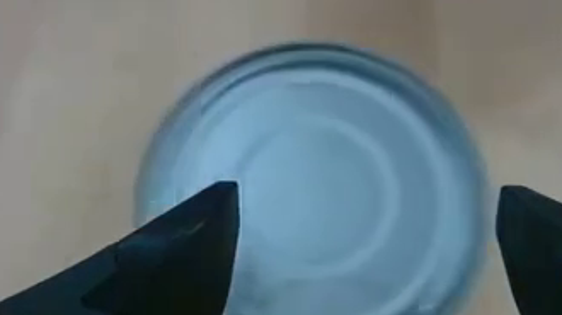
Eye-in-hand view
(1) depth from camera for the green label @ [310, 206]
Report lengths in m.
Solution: 0.152 meters.
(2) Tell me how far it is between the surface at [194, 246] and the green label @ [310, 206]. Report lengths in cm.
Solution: approx 7.1 centimeters
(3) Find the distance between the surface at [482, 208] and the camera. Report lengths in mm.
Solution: About 154 millimeters from the camera.
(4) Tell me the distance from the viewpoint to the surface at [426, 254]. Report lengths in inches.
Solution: The depth is 5.7 inches.
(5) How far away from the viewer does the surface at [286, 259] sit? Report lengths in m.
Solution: Close to 0.148 meters.
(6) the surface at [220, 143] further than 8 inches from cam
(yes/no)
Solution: no
